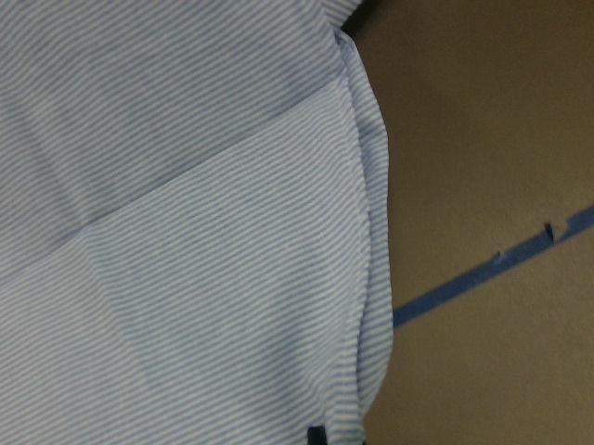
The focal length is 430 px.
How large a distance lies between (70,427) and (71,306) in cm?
7.3

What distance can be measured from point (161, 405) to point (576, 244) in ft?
0.763

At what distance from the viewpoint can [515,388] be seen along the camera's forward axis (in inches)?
9.26

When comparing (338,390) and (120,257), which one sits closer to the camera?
(338,390)

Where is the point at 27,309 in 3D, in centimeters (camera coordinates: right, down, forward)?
(-15.2, 5.0, 24.1)

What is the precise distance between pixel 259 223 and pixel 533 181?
0.135m

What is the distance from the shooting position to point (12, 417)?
0.249 m

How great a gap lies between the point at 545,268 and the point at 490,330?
0.139ft

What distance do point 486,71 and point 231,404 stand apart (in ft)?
0.679

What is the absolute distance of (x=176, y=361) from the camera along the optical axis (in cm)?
23.3

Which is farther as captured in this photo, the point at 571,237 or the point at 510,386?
the point at 510,386

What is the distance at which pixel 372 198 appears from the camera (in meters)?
0.208

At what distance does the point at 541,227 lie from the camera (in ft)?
0.698

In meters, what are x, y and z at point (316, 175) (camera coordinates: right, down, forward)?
(0.009, -0.022, 0.209)

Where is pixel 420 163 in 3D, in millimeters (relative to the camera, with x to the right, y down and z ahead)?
(60, -28, 209)

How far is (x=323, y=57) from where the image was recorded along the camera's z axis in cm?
19.9

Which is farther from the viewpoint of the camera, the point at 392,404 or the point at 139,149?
the point at 392,404

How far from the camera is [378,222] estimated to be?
0.693ft

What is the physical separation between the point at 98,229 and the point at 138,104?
0.070 meters

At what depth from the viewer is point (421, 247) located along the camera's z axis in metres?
0.220

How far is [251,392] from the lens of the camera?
0.224 metres
